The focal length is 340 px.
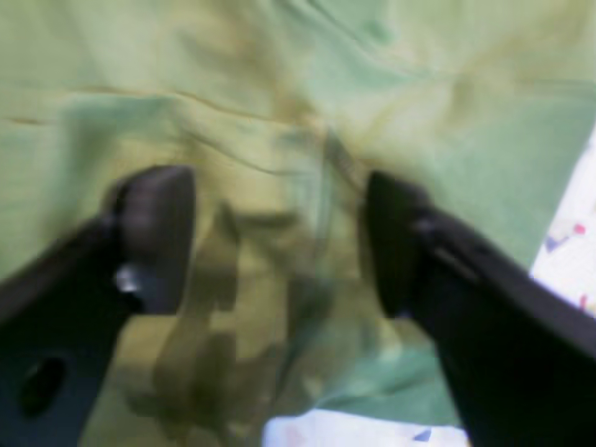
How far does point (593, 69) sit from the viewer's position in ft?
0.49

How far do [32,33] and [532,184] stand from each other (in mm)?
261

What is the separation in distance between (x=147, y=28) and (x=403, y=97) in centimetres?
13.2

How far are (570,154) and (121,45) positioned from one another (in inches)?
8.56

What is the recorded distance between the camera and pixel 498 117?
0.15m

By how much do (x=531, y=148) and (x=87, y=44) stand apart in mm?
220

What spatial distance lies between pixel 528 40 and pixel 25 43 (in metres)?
0.25

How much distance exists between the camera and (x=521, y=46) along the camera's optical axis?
0.513 feet

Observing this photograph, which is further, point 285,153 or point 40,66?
point 40,66

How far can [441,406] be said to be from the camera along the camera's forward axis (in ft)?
0.55

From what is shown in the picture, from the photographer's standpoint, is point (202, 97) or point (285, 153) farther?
point (202, 97)

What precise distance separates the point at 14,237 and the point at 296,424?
0.608 ft

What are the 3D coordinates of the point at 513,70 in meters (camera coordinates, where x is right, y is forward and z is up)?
(0.094, 0.154, 0.067)

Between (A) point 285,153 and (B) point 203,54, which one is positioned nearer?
(A) point 285,153

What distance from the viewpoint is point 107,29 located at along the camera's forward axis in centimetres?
16.9

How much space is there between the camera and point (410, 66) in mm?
161

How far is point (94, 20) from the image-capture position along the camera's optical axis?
6.65 inches

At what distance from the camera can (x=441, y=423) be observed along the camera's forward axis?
16.9 cm

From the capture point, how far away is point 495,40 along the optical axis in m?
0.16

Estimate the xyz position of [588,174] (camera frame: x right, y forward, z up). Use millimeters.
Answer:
(133, 164, 22)

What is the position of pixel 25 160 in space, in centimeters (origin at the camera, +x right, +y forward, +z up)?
(-14.9, 17.5, 3.4)
